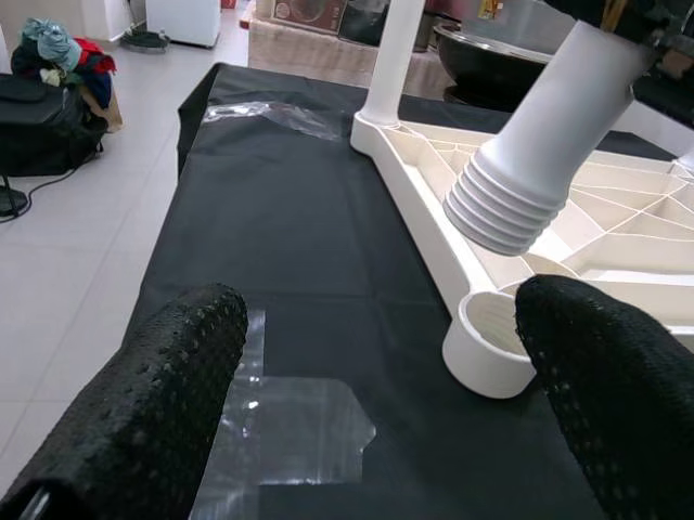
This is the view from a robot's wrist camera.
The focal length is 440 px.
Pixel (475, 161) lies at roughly 204 mm from the camera.
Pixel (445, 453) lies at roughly 199 mm from the camera.
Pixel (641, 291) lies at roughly 282 mm from the camera.
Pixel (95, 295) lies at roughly 1005 mm from the camera.
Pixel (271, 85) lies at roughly 583 mm from the camera.
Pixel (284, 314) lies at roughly 250 mm from the camera.
